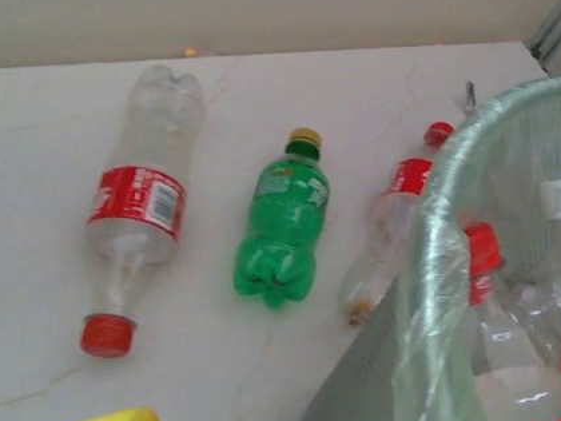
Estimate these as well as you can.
[request] Based on the photo, is the green bottle narrow enough to grip with fingers that open to 80 mm?
a: No
b: Yes
[reply] b
[request] Along the camera's axes, how far is it from the green bottle @ (x=274, y=262) to the yellow cap @ (x=303, y=132) in each of left/right, up/down and forward/back?
a: 11 mm to the right; 111 mm down; 91 mm forward
b: 11 mm to the right; 111 mm up; 91 mm forward
[reply] b
